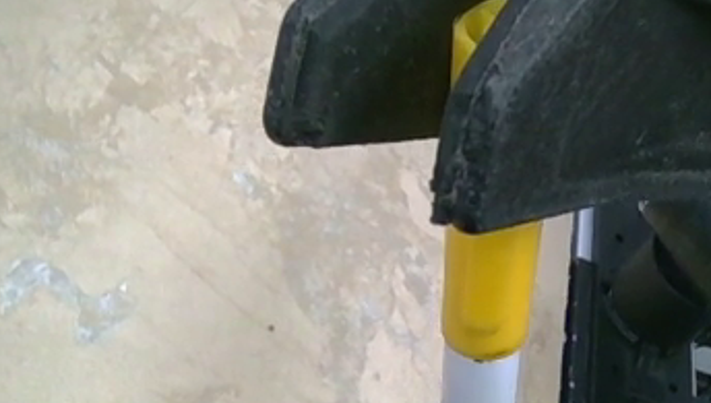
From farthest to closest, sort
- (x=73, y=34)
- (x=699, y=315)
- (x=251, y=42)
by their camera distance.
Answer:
1. (x=251, y=42)
2. (x=73, y=34)
3. (x=699, y=315)

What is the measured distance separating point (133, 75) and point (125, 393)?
7.69 inches

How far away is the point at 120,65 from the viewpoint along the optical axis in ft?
1.78

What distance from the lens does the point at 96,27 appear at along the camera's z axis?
1.820 feet

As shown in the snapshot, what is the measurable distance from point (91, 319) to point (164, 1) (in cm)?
22.2

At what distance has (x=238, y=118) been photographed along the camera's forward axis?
54.7 centimetres

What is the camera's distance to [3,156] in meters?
0.49

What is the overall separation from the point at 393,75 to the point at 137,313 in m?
0.39

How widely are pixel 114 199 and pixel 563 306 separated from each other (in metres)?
0.26

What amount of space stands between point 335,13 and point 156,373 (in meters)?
0.39

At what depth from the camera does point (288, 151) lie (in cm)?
54.3

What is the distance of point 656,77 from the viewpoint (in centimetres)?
9.4

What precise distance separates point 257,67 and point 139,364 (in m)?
0.21

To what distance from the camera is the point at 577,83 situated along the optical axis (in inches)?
3.20

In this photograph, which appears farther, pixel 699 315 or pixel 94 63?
pixel 94 63

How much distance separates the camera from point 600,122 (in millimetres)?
89

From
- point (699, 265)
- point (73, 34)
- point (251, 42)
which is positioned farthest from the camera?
point (251, 42)

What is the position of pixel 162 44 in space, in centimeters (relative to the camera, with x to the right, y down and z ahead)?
(-10.9, -9.0, 56.2)

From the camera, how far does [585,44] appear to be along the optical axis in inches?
3.14

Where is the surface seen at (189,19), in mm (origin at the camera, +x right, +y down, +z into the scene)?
(-96, -108, 580)

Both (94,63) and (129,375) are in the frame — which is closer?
(129,375)

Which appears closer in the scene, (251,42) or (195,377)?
(195,377)

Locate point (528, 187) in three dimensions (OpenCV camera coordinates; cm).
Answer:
(1.6, -0.1, 8.1)
